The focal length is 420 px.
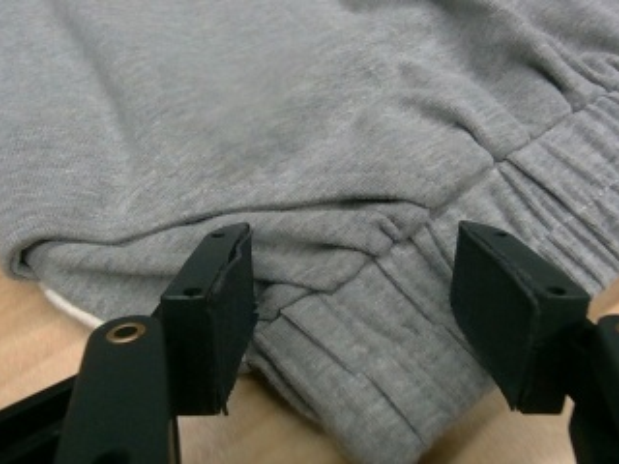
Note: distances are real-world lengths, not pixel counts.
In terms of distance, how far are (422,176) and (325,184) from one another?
25mm

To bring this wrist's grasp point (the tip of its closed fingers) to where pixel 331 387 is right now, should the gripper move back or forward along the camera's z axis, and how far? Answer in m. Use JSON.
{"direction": "back", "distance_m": 0.026}

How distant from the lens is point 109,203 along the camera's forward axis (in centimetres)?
11.3

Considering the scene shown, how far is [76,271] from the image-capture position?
102mm

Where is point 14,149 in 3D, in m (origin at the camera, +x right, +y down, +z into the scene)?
(-0.089, -0.025, 0.126)

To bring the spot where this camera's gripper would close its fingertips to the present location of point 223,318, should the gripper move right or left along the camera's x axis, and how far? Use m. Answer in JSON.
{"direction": "left", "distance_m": 0.025}

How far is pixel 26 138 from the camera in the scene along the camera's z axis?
0.426ft

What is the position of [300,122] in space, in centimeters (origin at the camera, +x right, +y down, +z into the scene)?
(-0.3, -3.4, 13.3)

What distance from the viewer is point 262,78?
14.6 cm

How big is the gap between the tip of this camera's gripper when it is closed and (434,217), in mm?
25

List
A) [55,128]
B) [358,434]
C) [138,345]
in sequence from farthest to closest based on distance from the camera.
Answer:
1. [55,128]
2. [358,434]
3. [138,345]

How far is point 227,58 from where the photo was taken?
15.4 centimetres

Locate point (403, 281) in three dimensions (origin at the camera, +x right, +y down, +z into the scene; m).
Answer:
(0.022, 0.011, 0.098)

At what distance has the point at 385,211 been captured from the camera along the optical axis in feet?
0.35

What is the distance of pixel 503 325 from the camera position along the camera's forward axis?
7.5cm

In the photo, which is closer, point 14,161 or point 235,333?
point 235,333

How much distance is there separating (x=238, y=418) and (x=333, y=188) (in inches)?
2.33

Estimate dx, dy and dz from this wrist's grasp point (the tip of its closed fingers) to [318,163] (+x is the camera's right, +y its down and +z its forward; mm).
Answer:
(-8, -27, 5)

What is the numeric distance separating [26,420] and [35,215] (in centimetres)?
6.3

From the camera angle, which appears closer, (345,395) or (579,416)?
(579,416)

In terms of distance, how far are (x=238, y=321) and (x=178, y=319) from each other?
0.054ft

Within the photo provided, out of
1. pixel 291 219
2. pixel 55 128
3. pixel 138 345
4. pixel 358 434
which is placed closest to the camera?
pixel 138 345

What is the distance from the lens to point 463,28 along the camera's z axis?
157 millimetres

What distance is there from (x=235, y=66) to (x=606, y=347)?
13.8 centimetres

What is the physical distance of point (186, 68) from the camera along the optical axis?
149 millimetres

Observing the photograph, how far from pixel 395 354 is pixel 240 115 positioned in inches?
3.45

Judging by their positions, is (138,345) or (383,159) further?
(383,159)
